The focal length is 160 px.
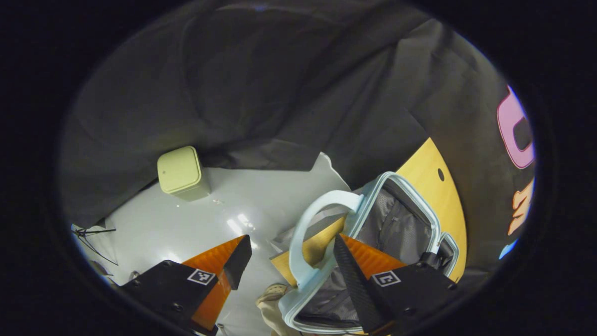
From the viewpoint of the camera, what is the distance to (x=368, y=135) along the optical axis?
2.624 feet

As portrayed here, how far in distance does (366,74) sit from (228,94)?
21.43 inches

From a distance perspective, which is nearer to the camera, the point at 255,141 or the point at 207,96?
the point at 207,96

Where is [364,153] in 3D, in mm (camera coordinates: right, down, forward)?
(391, -99, 895)

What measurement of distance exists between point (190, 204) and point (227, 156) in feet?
1.259

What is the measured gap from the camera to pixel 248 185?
35.80 inches

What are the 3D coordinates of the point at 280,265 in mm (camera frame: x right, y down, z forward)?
(-23, 145, 176)

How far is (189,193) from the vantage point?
606mm

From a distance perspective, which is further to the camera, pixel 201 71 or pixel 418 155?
pixel 418 155

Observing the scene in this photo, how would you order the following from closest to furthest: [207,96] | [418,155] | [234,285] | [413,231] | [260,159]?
[234,285], [413,231], [207,96], [418,155], [260,159]

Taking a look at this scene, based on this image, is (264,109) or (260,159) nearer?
(264,109)

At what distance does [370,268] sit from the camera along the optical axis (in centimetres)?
7.6

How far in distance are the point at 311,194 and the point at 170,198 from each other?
90.0 centimetres

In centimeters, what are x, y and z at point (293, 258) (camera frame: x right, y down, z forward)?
(-0.5, 10.6, 14.3)

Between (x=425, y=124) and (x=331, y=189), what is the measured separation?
2.592ft

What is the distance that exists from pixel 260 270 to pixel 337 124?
0.998m

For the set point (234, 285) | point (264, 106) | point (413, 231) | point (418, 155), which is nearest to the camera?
point (234, 285)

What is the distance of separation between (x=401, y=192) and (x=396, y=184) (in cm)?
2.2

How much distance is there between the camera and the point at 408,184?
0.743ft

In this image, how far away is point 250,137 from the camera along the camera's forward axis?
2.323 feet

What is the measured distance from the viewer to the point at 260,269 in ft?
2.239

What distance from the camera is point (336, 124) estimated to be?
839 mm

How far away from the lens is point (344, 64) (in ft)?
1.442
